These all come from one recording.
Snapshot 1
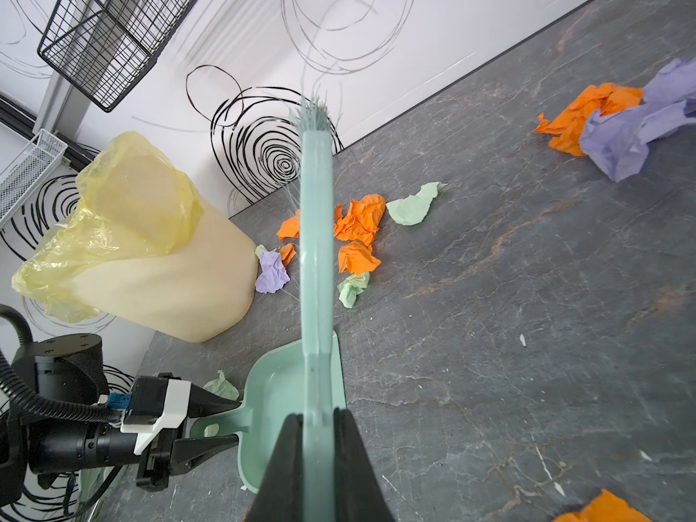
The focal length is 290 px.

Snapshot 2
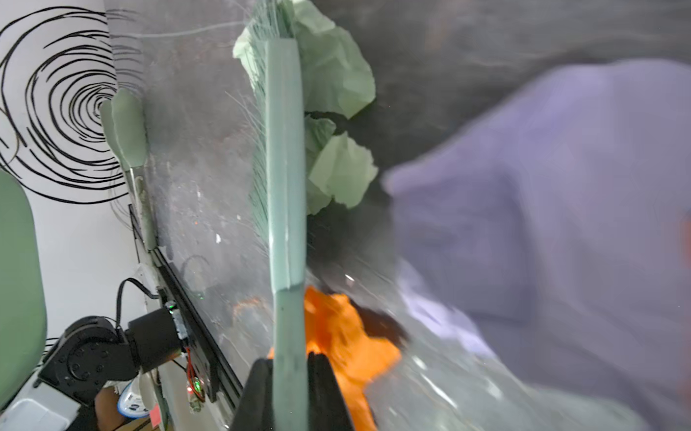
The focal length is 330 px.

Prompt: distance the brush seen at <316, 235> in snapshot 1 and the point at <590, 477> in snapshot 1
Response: Approx. 0.225 m.

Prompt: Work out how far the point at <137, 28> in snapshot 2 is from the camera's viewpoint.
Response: Approx. 0.320 m.

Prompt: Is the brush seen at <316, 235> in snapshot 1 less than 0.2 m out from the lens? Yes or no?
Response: Yes.

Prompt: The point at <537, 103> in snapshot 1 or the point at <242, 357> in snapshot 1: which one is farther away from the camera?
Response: The point at <242, 357> in snapshot 1.

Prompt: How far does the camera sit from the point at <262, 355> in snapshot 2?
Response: Approx. 0.261 m.

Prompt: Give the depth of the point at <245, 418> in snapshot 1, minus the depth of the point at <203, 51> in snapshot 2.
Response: 0.124 m.

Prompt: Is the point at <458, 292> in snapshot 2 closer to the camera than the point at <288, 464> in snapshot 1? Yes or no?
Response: No.

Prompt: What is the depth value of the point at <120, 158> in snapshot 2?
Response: Approx. 0.455 m.

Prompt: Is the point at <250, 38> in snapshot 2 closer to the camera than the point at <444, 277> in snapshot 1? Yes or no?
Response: Yes.

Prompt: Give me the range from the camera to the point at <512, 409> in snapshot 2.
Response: Approx. 0.118 m.

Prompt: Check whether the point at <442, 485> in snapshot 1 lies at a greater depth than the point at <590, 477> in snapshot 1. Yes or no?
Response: Yes.

